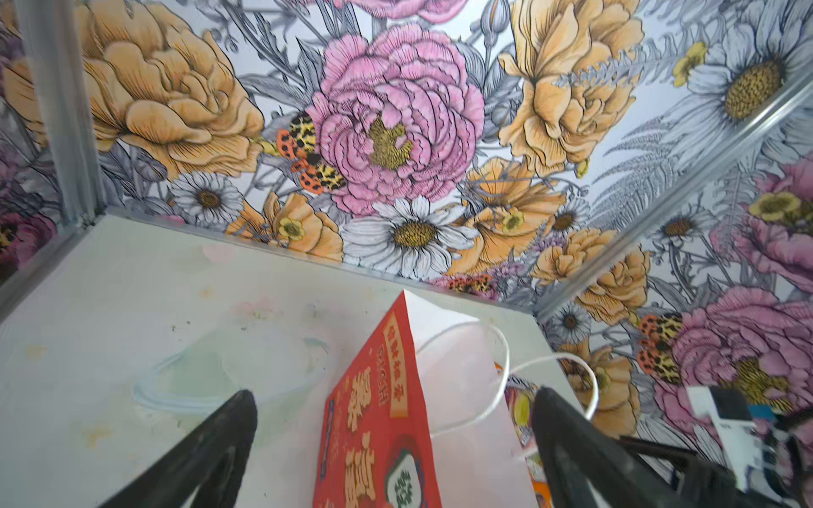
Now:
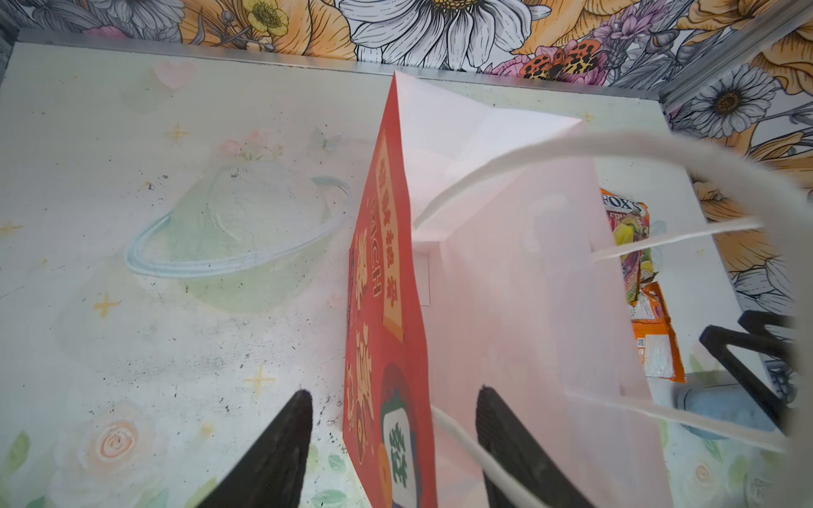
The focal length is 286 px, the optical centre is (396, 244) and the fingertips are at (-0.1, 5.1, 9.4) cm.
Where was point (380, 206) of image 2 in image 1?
[388, 349]
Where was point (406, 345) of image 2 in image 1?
[412, 417]
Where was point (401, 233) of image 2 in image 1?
[407, 359]
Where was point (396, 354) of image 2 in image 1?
[404, 427]
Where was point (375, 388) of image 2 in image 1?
[379, 468]
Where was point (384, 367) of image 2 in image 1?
[391, 444]
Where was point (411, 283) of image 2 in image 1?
[416, 381]
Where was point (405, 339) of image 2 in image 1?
[410, 414]
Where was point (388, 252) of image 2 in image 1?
[395, 372]
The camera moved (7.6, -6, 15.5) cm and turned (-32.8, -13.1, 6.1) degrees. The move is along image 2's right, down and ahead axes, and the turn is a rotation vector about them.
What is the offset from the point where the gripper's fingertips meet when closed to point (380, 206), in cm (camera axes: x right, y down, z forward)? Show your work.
Match in image 1: (388, 349)
Lens distortion: small
With the camera's turn undone = (388, 349) rotated by (32.8, 13.1, -6.1) degrees = (457, 176)
Parallax in x = 457 - 380 = 77 px
Pixels from centre = 457 - 396 = 61 px
Depth = (focal length * move right - pixels from centre * move ahead) / parallax = (286 * 7.6 - 61 * 15.5) / 77 = (2173.6 - 945.5) / 77 = 1228.1 / 77 = 15.9 cm
Right of the camera = (x - centre x) * depth / focal length = (380 - 396) * 15.9 / 286 = -0.9 cm
Down from the camera = (y - centre y) * depth / focal length = (206 - 244) * 15.9 / 286 = -2.1 cm
Offset = (right, down, depth) - fingertips = (-0.9, -2.1, 15.9) - (-0.1, 5.1, 9.4) = (-0.8, -7.2, 6.5) cm
Is that point where the fingertips would close? no
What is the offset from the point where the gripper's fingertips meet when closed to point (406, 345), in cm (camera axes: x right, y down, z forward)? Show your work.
Match in image 1: (412, 417)
Lens distortion: small, but non-square pixels can throw off triangulation
Depth ≈ 11.8 cm
Right of the camera ≈ 0.4 cm
Down from the camera ≈ 3.9 cm
Offset = (right, down, depth) - fingertips = (0.4, 3.9, 11.8) - (-0.1, 5.1, 9.4) = (0.5, -1.2, 2.4) cm
Is that point where the fingertips would close? no
